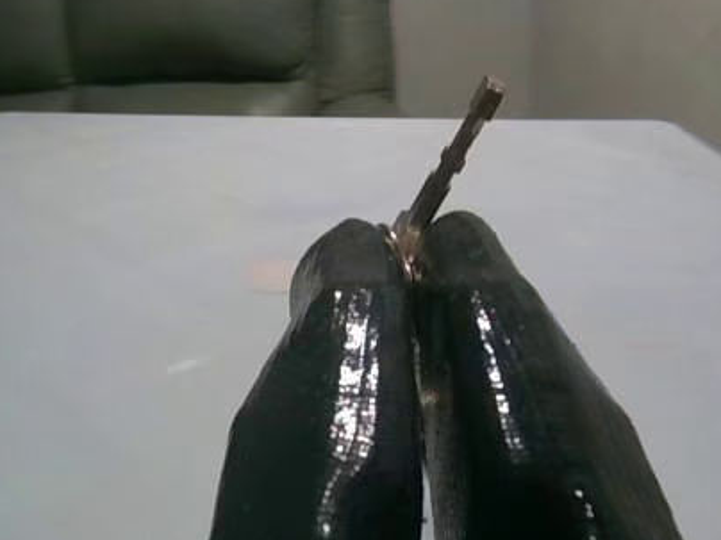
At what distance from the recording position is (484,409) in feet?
0.217

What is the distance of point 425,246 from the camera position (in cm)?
9.2

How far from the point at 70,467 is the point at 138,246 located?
213 mm

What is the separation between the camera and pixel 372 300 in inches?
2.92

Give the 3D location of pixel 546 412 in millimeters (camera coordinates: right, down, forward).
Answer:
(16, 12, 64)

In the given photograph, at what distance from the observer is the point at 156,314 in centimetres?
41.4

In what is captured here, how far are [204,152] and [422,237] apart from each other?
72.6cm

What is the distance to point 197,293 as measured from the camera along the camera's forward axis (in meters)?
0.437

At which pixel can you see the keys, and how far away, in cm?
[454,154], 12.2 cm

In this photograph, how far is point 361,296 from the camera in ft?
0.244

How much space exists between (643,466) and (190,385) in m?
0.312

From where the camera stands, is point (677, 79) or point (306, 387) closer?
point (306, 387)

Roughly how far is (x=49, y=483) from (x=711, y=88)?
2.840 feet

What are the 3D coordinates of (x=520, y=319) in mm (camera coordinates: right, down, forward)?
(16, 5, 72)

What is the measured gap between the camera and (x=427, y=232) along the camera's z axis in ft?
0.316

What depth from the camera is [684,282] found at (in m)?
0.447
